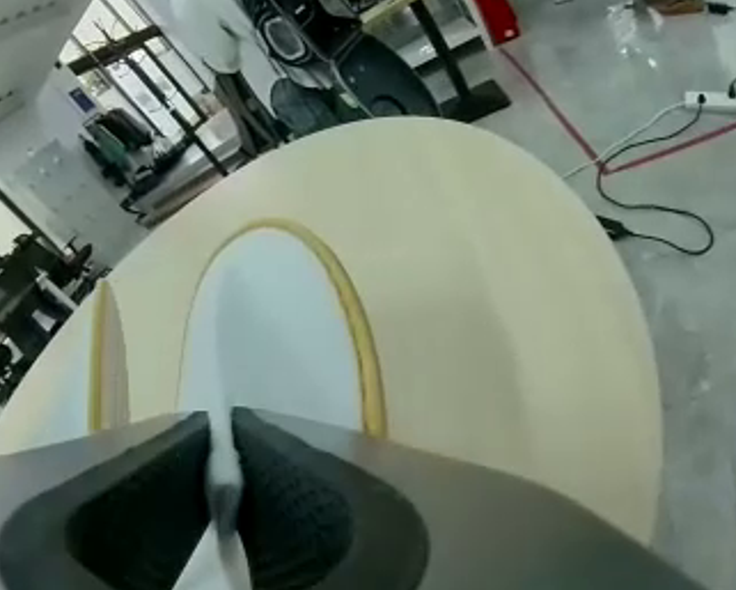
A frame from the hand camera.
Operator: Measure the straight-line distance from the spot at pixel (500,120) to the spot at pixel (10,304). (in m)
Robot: 3.102 m
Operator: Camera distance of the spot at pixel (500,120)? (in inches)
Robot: 71.7 in
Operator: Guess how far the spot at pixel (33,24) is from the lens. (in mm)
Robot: 1748 mm
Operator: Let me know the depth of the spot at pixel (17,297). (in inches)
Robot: 56.3 in
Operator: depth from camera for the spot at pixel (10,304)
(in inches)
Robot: 54.4 in
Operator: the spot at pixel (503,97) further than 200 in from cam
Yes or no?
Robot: No
